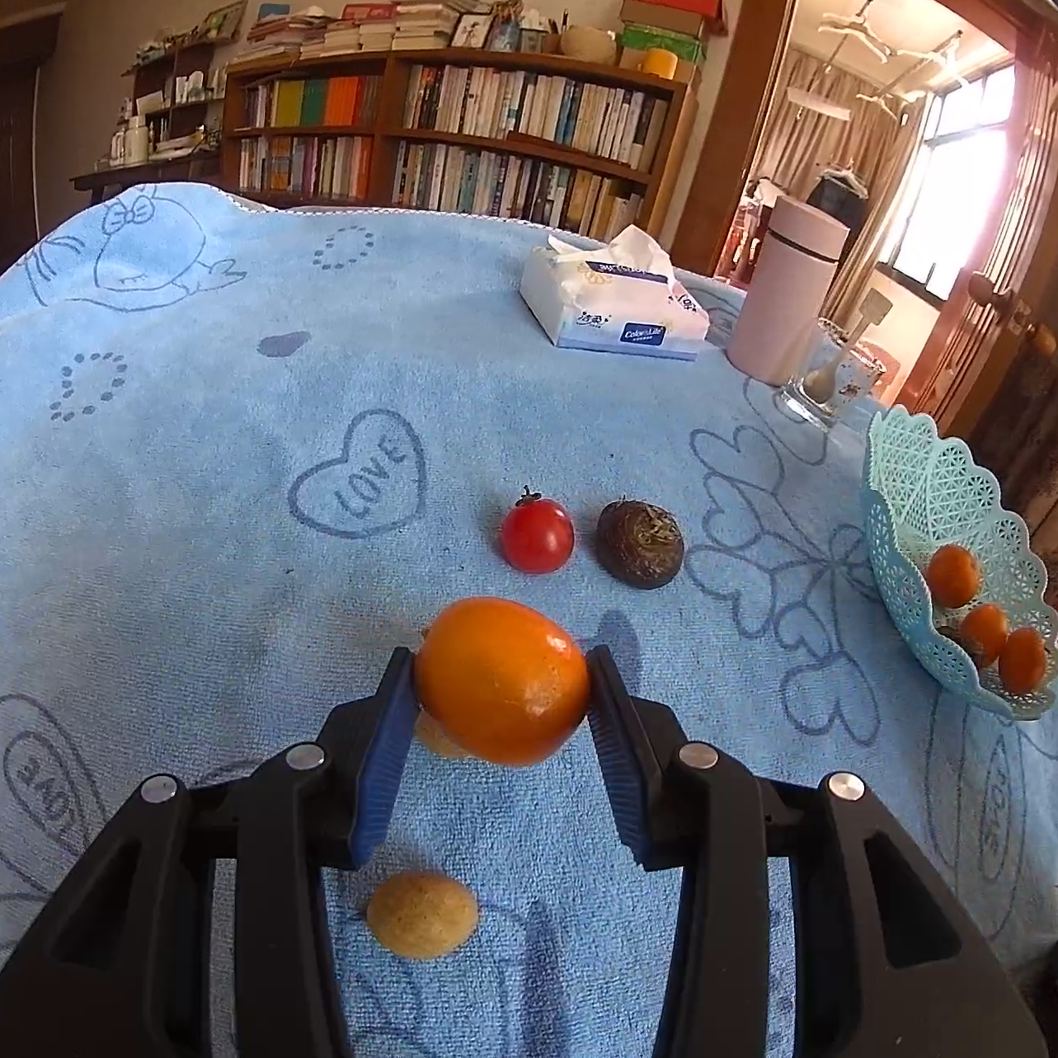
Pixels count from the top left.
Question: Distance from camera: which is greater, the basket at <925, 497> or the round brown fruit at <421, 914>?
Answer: The basket.

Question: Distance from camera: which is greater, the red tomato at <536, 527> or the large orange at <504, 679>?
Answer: The red tomato.

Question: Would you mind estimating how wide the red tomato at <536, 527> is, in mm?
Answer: The red tomato at <536, 527>: about 28 millimetres.

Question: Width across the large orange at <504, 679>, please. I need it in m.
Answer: I'd put it at 0.039 metres.

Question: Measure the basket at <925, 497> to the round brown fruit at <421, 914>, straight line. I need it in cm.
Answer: The distance is about 39.1 centimetres.

